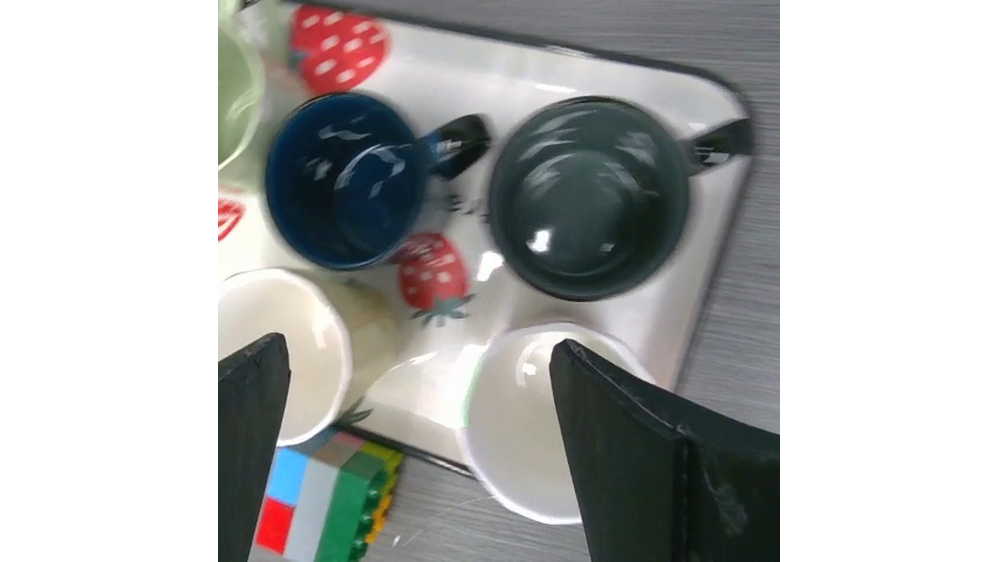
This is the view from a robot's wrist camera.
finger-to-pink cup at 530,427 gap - 111 mm.
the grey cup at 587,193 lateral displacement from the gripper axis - Right 96 mm.
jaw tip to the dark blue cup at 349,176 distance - 195 mm.
